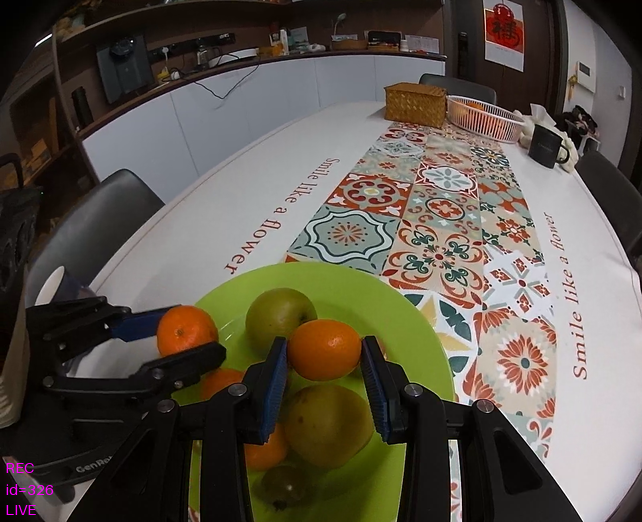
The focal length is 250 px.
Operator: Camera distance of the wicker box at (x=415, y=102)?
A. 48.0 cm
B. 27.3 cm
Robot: A.
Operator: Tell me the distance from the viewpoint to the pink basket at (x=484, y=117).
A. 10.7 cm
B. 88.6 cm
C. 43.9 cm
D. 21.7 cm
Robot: C.
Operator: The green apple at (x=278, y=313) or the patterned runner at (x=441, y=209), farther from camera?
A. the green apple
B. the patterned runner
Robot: B.
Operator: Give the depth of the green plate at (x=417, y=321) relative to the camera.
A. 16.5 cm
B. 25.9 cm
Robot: A.
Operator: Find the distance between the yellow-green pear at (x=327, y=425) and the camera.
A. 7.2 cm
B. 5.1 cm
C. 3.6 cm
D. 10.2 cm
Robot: D.
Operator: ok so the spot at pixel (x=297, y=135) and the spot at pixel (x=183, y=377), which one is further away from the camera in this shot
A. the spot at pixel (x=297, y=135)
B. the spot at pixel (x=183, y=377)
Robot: A.
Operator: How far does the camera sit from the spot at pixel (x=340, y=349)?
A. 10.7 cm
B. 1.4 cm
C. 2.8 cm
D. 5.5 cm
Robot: A.
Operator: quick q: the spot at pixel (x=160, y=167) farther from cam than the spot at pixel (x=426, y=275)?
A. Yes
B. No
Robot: A.
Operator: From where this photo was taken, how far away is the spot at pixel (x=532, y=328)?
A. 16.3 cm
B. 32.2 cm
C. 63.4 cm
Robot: A.
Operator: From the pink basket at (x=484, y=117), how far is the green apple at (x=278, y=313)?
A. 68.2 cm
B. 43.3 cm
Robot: A.
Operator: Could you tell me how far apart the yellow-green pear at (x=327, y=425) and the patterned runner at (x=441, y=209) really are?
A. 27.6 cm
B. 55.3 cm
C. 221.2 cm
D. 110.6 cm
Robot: A.
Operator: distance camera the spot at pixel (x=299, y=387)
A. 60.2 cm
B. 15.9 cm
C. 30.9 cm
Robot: B.
